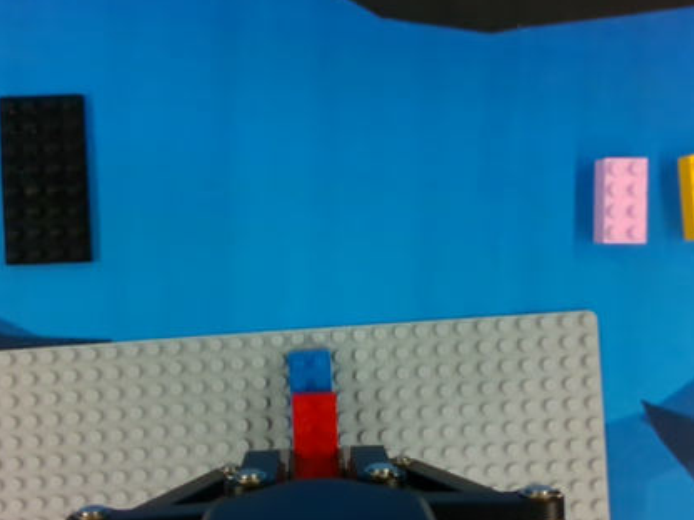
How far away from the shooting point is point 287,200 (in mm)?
292

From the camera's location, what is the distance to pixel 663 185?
0.977ft

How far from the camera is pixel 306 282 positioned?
293 mm

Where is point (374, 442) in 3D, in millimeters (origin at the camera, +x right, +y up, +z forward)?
(11, -71, 293)

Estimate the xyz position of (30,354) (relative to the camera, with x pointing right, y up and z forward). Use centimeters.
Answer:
(-12.2, -3.6, 28.8)

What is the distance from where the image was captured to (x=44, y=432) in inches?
11.35

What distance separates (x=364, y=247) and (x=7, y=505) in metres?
0.170

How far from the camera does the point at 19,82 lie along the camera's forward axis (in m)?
0.288

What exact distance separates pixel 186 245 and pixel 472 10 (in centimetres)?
14.4

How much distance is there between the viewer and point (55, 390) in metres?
0.288

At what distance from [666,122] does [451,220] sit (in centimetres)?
9.1

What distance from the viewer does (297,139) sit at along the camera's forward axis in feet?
0.959

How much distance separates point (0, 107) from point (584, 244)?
9.10 inches

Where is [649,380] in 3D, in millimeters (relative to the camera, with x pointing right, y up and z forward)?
(118, -47, 298)

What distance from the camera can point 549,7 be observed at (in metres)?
0.296

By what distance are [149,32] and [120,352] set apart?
0.124 m

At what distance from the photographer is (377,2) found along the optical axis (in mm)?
293

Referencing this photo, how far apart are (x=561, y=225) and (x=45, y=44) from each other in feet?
0.694
